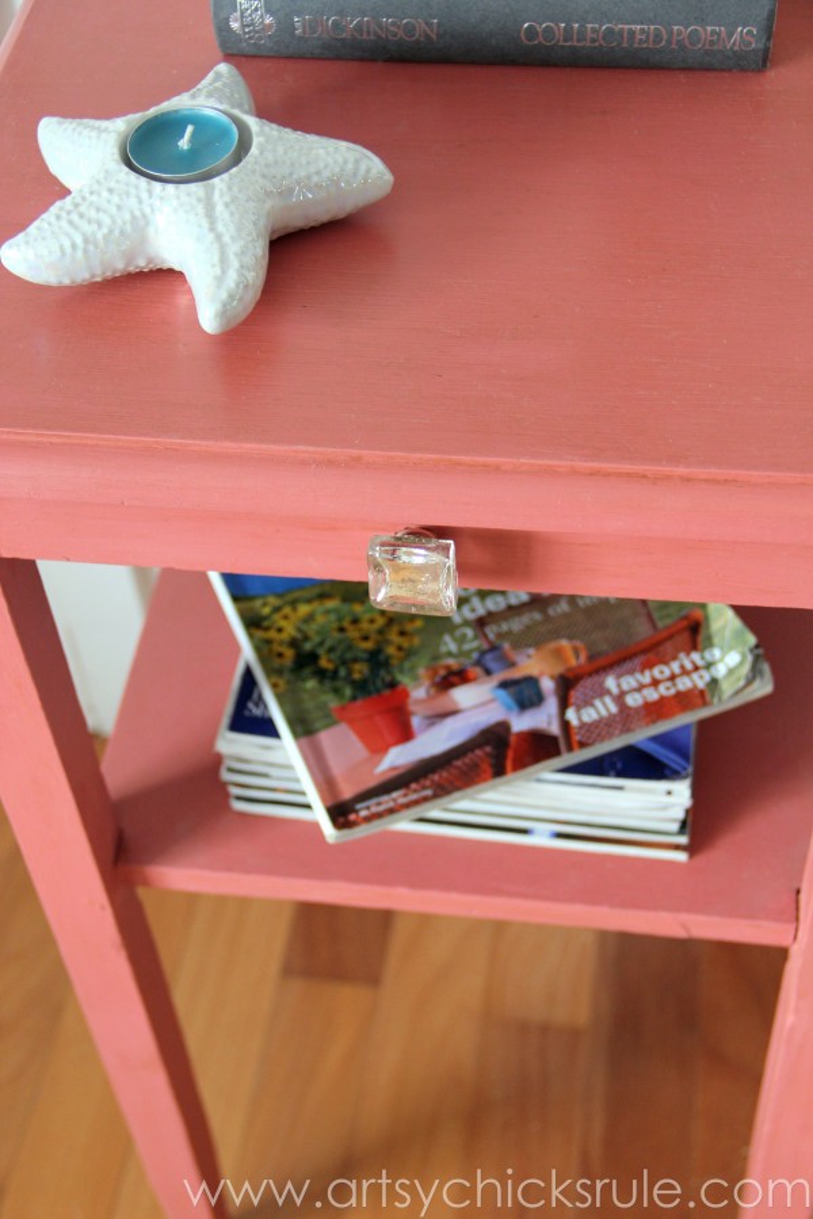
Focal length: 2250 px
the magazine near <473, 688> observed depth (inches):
38.2
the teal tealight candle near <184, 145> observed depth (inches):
31.7
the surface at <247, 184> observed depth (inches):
31.1
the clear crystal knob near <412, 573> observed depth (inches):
30.6
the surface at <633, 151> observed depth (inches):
32.9
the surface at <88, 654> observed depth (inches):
50.9
